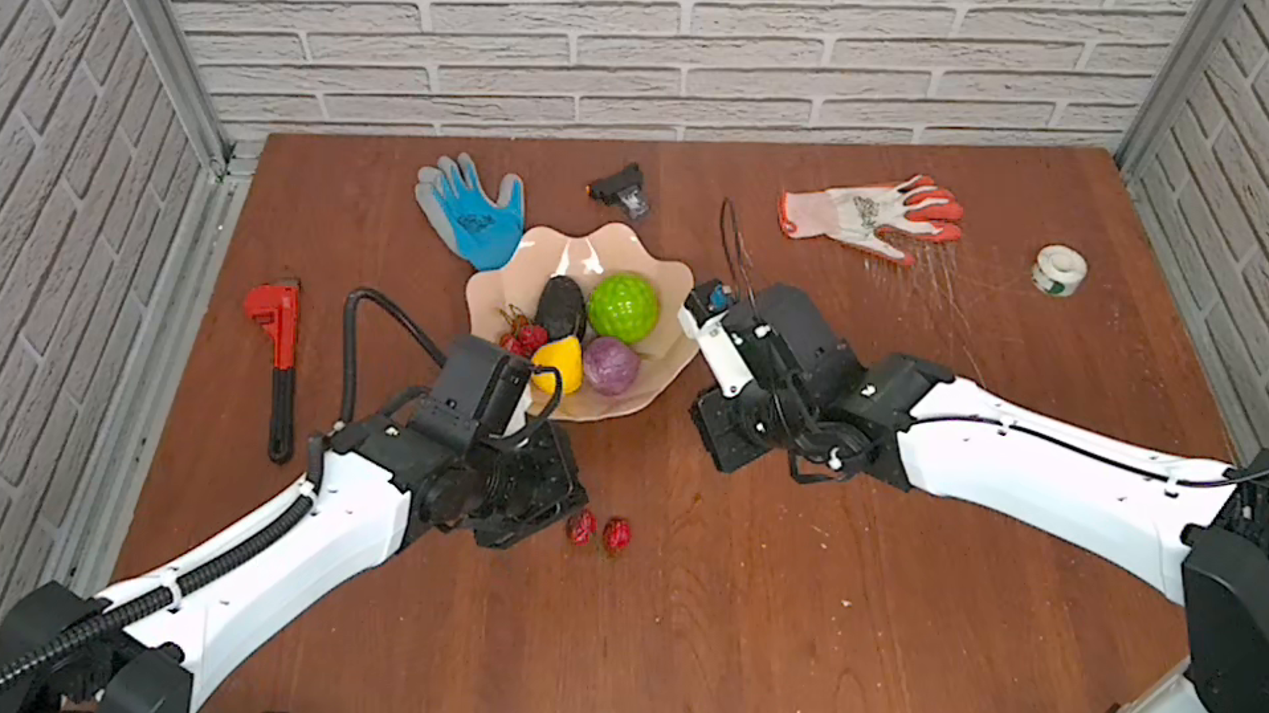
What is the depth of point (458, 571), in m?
0.892
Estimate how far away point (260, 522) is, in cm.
52.4
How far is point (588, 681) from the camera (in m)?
0.831
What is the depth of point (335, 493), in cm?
56.5
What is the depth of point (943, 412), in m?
0.598
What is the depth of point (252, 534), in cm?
50.4
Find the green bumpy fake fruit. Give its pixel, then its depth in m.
(624, 308), 0.994 m
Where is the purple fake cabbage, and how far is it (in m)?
(611, 366), 0.967 m
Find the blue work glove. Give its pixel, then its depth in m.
(482, 232), 1.144 m
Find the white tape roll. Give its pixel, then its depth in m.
(1060, 269), 1.105 m
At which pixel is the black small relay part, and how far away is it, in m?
(625, 188), 1.187 m
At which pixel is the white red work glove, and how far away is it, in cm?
(874, 218), 117.7 cm
